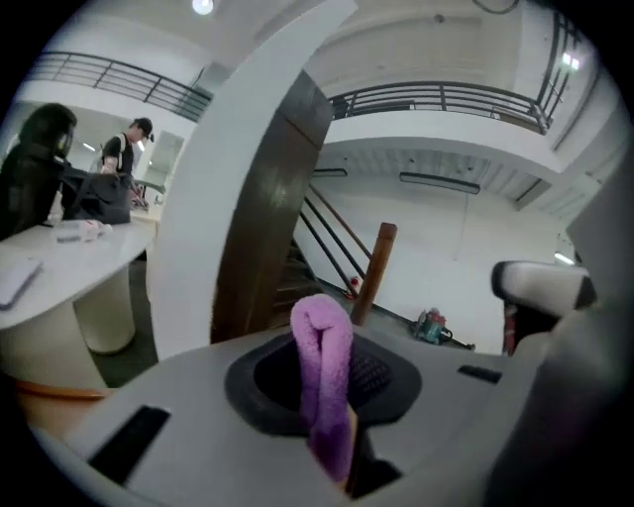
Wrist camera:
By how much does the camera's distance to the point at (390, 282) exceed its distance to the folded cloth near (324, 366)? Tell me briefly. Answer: 7.5 ft, approximately.
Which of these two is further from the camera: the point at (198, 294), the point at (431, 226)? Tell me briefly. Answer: The point at (431, 226) is more distant.
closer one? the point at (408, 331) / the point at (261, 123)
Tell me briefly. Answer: Pretty sure it's the point at (261, 123).
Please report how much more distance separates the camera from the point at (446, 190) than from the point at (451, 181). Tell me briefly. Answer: Close to 1.5 ft.
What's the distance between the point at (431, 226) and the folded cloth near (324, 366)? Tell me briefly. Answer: Roughly 9.0 ft.
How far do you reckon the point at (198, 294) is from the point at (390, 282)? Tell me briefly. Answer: Somewhere around 8.7 ft.
